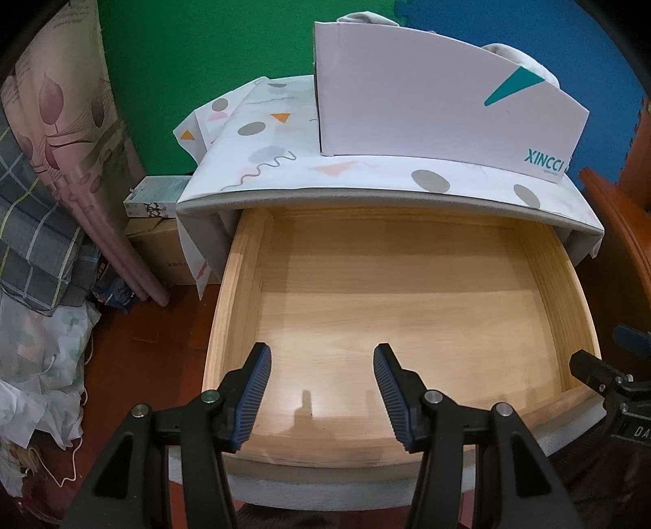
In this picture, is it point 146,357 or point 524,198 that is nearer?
point 524,198

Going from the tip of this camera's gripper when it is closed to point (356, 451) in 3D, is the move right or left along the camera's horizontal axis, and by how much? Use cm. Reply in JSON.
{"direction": "right", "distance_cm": 2.4}

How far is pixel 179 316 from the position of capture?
636 millimetres

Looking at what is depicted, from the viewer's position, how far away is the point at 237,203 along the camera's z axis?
18.0 centimetres

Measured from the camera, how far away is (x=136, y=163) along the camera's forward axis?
49.5cm

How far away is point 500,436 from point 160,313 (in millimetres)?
805

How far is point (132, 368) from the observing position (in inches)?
21.61

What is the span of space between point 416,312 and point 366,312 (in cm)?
5.9

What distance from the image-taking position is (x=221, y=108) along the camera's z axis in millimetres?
358

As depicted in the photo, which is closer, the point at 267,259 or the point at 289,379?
the point at 289,379

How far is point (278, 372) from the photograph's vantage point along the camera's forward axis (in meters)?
0.243

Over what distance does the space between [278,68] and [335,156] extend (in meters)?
0.382

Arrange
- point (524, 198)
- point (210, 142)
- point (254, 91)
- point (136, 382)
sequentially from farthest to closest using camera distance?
point (136, 382), point (210, 142), point (254, 91), point (524, 198)

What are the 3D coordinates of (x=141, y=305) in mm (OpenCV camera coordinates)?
(-584, 84, 659)

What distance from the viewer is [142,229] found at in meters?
0.497

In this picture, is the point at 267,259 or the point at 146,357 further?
the point at 146,357

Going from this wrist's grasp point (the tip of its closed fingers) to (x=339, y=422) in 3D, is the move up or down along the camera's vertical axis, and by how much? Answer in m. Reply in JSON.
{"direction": "down", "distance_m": 0.103}

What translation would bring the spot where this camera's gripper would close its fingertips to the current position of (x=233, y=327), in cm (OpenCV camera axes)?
(-7.6, 0.7, 7.6)

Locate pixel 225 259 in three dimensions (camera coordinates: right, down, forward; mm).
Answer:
(-103, -22, 255)

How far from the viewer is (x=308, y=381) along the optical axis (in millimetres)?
237

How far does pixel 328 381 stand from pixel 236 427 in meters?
0.183

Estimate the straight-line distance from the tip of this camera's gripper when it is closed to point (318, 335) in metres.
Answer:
0.135

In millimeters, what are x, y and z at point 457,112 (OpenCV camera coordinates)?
(113, -139, 151)

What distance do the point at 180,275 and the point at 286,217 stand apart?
459mm

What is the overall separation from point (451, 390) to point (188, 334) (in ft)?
2.080

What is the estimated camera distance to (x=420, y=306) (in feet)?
0.904

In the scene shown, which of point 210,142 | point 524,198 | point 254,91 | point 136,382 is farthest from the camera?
point 136,382
